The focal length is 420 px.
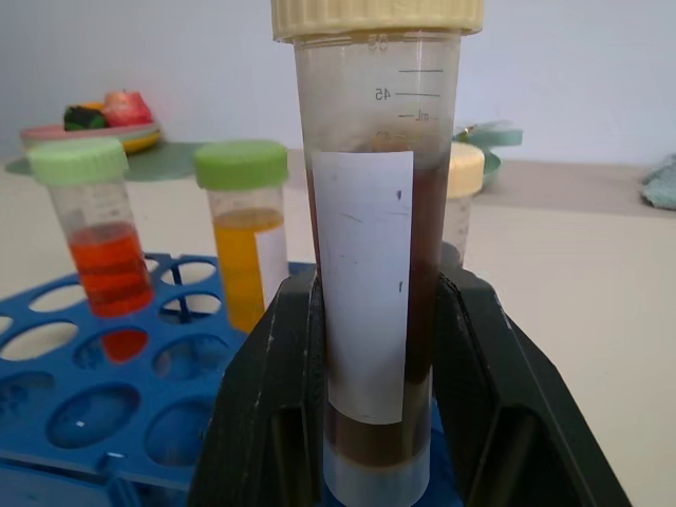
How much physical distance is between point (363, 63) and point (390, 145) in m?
0.013

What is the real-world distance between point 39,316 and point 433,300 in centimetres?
20.4

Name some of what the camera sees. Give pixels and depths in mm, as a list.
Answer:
- upright dark-red tube (369, 274): 75 mm

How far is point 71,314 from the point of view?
8.05 inches

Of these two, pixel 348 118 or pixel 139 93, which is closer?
pixel 348 118

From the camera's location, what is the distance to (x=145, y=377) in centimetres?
15.6

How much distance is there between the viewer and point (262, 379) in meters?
0.062

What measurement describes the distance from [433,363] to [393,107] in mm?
51

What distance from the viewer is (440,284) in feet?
0.269

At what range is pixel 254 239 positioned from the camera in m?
0.172

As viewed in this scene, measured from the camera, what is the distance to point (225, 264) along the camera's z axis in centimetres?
17.9

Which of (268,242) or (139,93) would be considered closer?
(268,242)

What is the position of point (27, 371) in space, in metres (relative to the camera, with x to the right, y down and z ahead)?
(-0.122, 0.048, 0.168)

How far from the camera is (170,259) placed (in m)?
0.247

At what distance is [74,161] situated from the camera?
0.174 metres

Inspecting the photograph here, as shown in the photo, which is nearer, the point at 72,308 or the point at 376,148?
the point at 376,148

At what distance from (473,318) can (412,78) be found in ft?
0.133

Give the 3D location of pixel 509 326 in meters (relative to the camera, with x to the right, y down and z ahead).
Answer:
(0.029, 0.012, 0.068)
